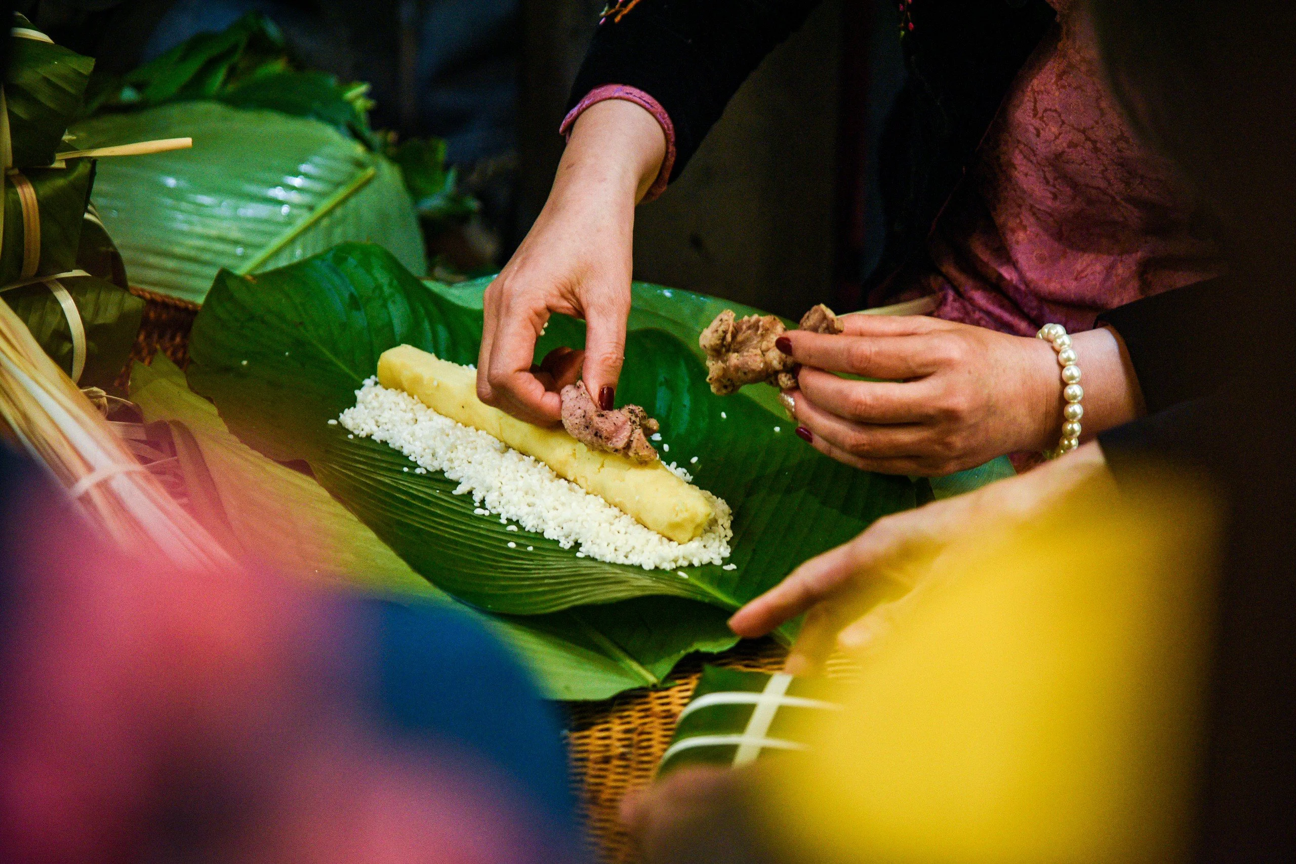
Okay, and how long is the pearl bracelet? 2.6 inches
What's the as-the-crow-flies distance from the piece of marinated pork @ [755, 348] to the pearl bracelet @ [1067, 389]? 6.9 inches
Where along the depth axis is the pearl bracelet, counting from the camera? 23.4 inches
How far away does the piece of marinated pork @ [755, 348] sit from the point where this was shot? 26.3 inches
